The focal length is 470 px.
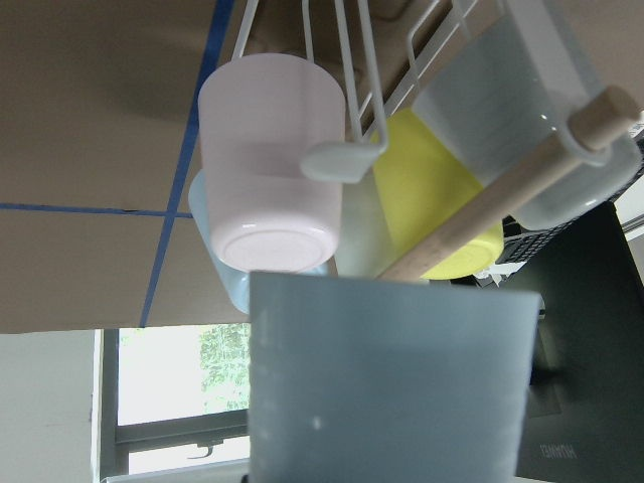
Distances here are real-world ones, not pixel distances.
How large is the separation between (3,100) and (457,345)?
0.343 meters

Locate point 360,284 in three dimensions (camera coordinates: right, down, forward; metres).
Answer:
(0.006, 0.008, 0.079)

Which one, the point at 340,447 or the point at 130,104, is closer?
the point at 340,447

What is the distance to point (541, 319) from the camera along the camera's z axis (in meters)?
0.679

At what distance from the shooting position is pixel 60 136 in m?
0.344

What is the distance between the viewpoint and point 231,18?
278 mm

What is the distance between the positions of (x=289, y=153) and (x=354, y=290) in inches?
4.89

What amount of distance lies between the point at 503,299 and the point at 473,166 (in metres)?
0.142

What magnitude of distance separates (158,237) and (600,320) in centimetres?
52.5

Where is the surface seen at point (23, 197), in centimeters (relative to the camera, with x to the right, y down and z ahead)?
(-26.2, -3.7, 40.5)

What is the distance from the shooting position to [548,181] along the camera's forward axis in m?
0.152

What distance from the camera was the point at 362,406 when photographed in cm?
7.8

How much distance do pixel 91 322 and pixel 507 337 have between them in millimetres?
763

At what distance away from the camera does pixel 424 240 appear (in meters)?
0.202

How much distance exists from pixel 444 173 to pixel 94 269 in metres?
0.468

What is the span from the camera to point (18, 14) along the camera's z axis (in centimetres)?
25.3

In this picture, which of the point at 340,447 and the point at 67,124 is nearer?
the point at 340,447

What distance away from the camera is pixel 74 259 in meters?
0.525

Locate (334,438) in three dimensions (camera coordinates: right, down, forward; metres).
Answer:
(0.002, 0.033, 0.077)

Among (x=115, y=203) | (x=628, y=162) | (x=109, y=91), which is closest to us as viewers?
(x=628, y=162)

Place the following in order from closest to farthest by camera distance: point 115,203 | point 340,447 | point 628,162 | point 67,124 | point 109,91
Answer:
point 340,447, point 628,162, point 109,91, point 67,124, point 115,203

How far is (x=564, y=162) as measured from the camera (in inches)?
5.65

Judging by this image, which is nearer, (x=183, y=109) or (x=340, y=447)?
(x=340, y=447)
